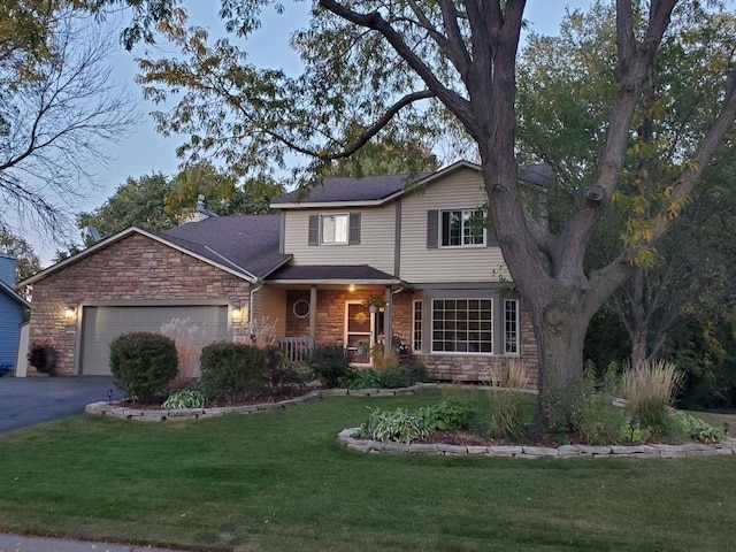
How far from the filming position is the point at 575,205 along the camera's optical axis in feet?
44.6

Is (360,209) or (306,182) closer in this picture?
(306,182)

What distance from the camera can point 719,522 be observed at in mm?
4969

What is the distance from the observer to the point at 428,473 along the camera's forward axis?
21.5 feet

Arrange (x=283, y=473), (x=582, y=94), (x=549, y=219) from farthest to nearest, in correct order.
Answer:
(x=549, y=219) > (x=582, y=94) > (x=283, y=473)

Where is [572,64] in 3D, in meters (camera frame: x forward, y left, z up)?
(17.31, -5.57, 5.76)

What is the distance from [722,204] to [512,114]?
6.19 m

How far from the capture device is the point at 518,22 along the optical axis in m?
8.59

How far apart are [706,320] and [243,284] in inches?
437

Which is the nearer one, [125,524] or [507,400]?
[125,524]

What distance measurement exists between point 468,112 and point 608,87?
85.2 inches

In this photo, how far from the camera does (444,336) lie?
1709cm

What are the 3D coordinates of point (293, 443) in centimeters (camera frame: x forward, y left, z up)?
(830, 97, -219)

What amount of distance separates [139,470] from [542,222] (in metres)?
10.3

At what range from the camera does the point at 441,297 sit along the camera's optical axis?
17031 mm

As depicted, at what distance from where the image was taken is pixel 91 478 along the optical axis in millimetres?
6344

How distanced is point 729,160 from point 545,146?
11.2ft

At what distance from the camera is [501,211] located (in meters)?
8.45

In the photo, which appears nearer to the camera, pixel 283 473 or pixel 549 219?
pixel 283 473

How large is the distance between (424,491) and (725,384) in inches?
555

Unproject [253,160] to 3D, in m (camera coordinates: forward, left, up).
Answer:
(11.95, 2.16, 2.18)

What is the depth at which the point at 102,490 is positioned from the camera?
589cm

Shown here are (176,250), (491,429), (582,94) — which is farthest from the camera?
(176,250)
